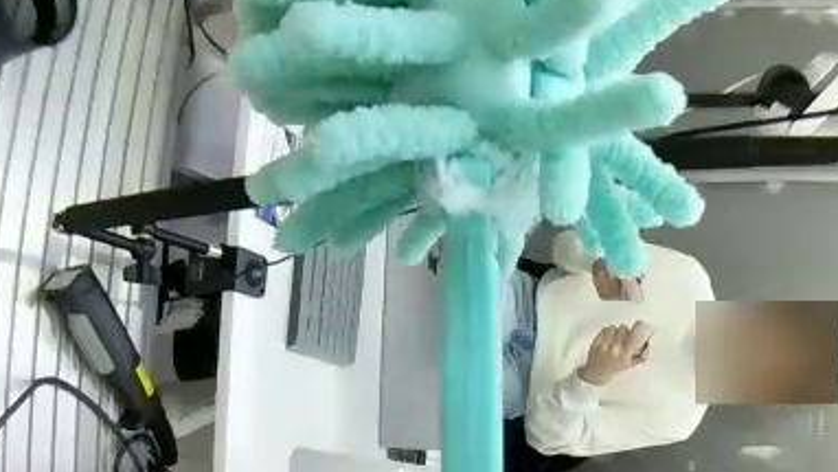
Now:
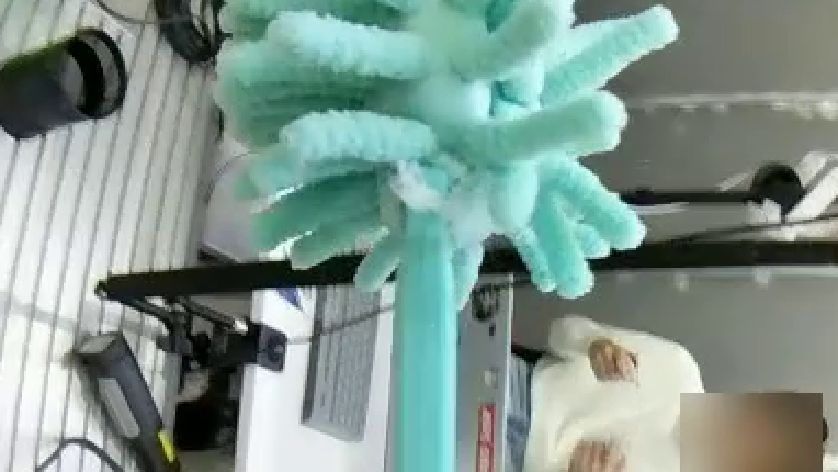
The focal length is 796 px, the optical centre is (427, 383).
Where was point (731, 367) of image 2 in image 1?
[744, 274]
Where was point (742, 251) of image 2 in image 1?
[746, 148]
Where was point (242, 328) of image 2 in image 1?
[217, 252]
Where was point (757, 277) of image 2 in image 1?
[769, 184]
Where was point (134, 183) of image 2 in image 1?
[99, 109]
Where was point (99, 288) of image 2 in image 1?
[57, 222]
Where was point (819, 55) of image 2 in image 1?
out of view
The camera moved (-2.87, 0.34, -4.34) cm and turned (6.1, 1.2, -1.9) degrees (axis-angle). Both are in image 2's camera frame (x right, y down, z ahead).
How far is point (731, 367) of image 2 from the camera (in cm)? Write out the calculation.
Same point in image 1: (744, 274)
Lens distortion: too large to triangulate
Depth ≈ 240.3 cm
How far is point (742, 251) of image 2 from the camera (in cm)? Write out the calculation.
Same point in image 1: (746, 148)
Lens distortion: too large to triangulate
Depth ≈ 44.5 cm
